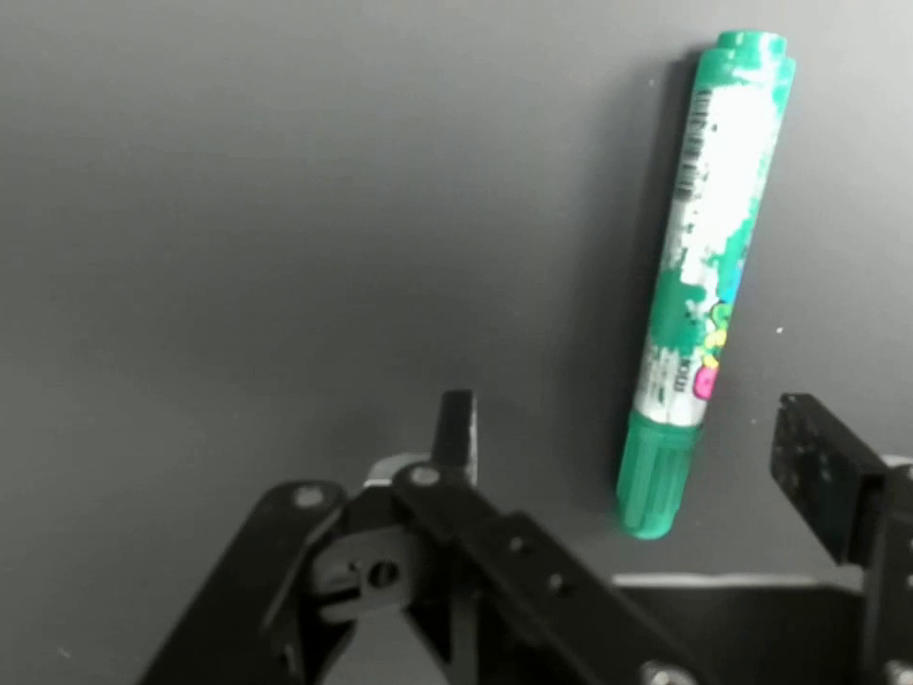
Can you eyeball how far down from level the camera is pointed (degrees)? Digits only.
73

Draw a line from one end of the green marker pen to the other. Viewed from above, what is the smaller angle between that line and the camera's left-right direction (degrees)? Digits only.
83

